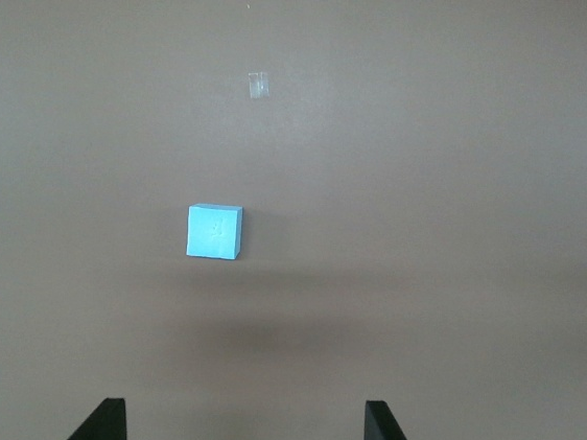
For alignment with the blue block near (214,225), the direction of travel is left.
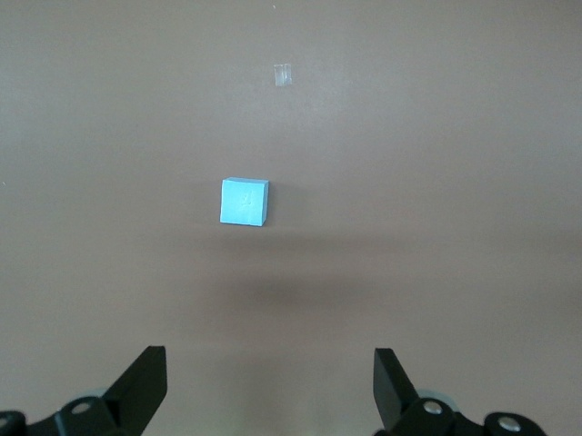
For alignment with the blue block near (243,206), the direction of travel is left.
